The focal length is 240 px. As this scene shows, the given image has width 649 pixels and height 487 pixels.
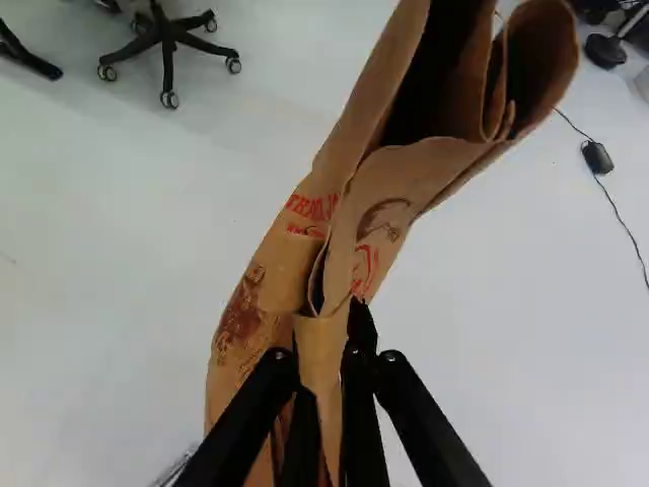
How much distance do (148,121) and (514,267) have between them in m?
1.75

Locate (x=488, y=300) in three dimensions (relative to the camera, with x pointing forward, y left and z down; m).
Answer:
(0.964, -0.619, 0.188)

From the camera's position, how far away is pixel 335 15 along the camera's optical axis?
152.4cm

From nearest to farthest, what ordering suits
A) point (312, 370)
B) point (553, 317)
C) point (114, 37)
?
point (312, 370) → point (553, 317) → point (114, 37)

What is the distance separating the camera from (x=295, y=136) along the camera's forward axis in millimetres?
1152

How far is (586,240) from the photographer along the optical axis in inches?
43.75

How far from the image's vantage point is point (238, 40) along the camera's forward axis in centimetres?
135.0

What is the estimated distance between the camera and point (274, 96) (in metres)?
1.23

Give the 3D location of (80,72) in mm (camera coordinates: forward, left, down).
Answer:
(1154, 1267, -910)

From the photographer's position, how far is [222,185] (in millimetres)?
1023

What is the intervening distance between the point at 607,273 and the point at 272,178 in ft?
5.17

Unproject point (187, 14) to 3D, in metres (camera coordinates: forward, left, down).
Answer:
(1.379, 0.860, -1.408)

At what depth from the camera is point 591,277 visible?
104.7 cm

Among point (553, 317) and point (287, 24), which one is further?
point (287, 24)

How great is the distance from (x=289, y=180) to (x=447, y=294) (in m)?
0.81

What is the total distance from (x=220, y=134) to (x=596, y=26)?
314.0 cm

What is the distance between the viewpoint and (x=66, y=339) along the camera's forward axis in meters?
0.77

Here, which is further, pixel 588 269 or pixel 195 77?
pixel 195 77

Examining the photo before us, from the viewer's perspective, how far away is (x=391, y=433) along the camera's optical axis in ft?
2.54

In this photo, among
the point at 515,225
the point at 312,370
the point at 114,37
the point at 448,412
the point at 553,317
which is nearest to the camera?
the point at 312,370

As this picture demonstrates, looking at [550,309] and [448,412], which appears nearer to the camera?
[448,412]

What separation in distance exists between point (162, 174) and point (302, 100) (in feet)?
2.46

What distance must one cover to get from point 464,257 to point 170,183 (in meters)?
1.27
